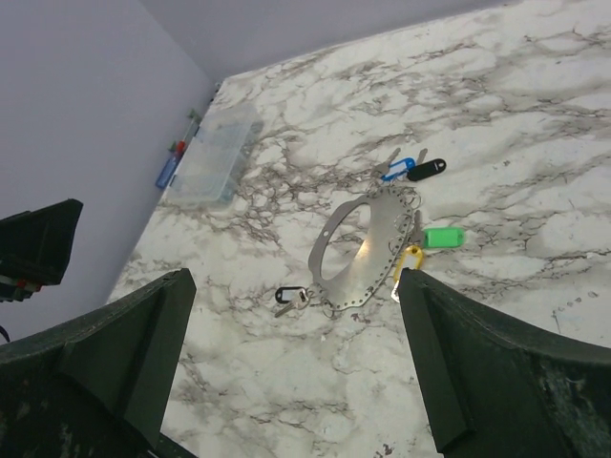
how far to the yellow tag near (412, 257) from the fingertips
=> 11.7 in.
how far to the green tag near (437, 238) from the fingertips
=> 11.9 in.
